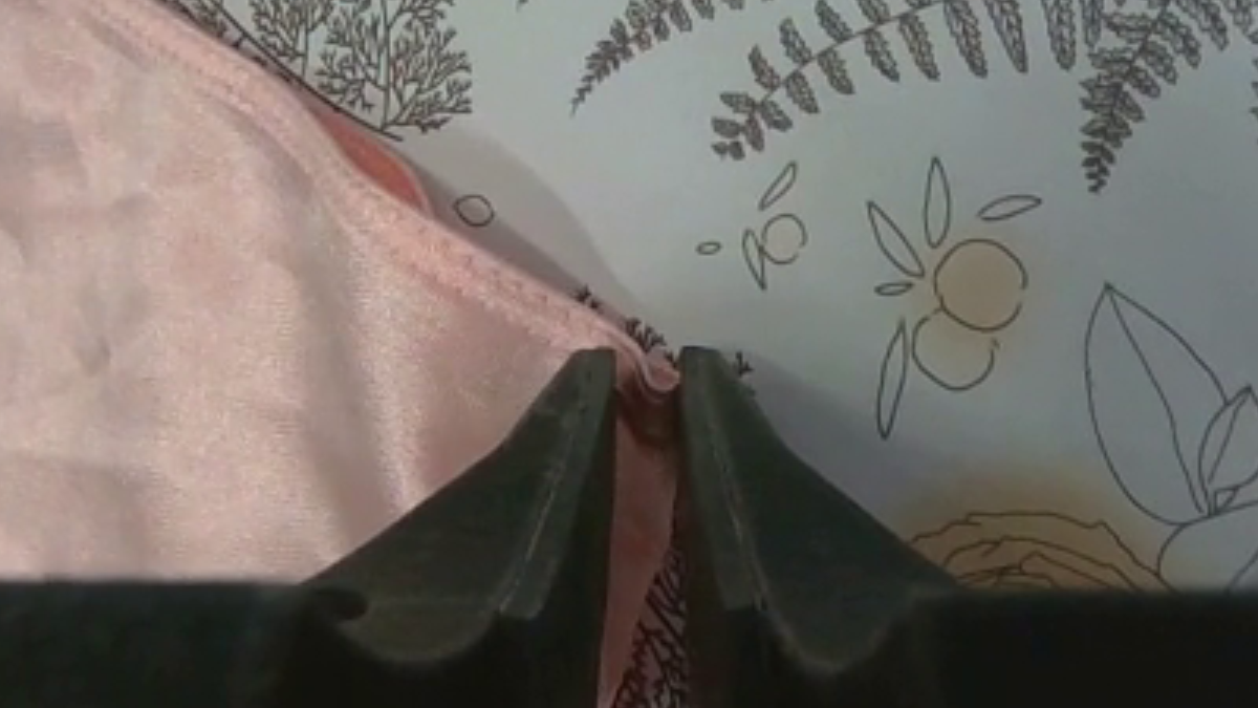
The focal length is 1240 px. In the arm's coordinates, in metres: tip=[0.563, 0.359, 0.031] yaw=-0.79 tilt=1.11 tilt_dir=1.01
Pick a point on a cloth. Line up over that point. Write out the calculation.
Cloth: at (29, 287)
Spot straight below the gripper: (661, 382)
Offset right in the picture ≈ -0.113 m
Offset up in the picture ≈ 0.018 m
Picture right, in the arm's axes = (cos(yaw), sin(yaw)) = (cos(-0.79), sin(-0.79)) = (0.704, -0.710)
Picture up, in the arm's axes = (-sin(yaw), cos(yaw)) = (0.710, 0.704)
Move = offset right * picture right + offset up * picture up = -0.113 * (0.704, -0.710) + 0.018 * (0.710, 0.704) = (-0.067, 0.093) m
Goal = tip + move = (0.563, 0.359) + (-0.067, 0.093) = (0.496, 0.452) m
Length of the move = sqrt((-0.067)^2 + 0.093^2) = 0.115 m
Lined up to begin with (within 0.02 m)? 0.115 >= 0.02, so no
